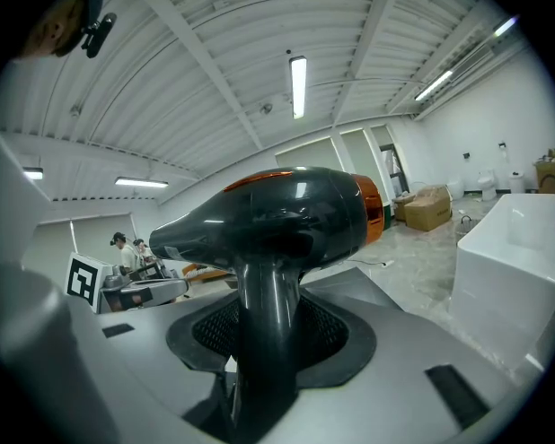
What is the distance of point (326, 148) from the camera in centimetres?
311.1

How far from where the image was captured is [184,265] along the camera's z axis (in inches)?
136.91

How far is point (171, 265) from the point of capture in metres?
3.380

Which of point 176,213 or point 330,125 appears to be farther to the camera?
point 176,213

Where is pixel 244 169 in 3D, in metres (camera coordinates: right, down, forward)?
(-0.840, -1.339, 3.321)

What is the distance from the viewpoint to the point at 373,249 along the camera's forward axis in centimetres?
204.0

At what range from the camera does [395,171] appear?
3.033 meters

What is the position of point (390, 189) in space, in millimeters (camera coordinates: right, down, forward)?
(2984, -853, 2969)

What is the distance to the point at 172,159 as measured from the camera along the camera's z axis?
2.202 metres

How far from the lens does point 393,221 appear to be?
8.867 feet

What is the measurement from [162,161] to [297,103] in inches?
104.22

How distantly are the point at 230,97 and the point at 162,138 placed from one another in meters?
1.271

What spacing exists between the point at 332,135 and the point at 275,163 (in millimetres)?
1648

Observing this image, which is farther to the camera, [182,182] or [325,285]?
[182,182]

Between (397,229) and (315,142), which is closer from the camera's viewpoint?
(397,229)

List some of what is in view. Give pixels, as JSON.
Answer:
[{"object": "handle", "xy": [268, 305]}]

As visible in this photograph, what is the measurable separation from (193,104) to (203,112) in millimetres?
223

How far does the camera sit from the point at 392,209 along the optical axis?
8.920ft
